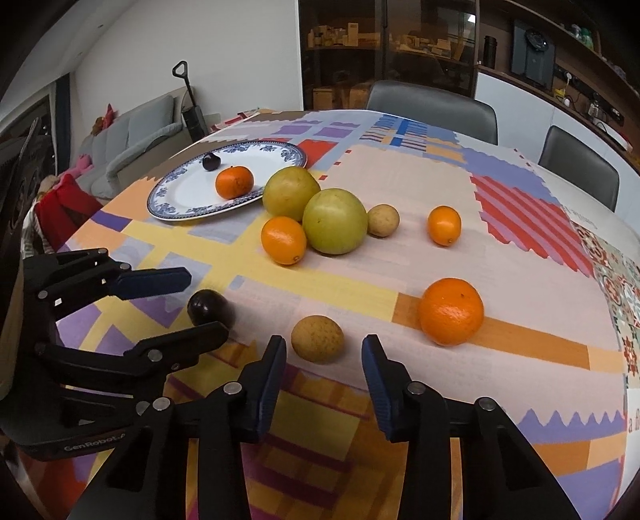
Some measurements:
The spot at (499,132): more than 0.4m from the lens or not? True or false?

True.

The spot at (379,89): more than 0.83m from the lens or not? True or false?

False.

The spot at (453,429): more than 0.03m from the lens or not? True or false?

True.

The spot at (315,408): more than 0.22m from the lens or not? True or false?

False.

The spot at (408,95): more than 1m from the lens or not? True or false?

False.

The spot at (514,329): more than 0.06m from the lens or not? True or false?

True.

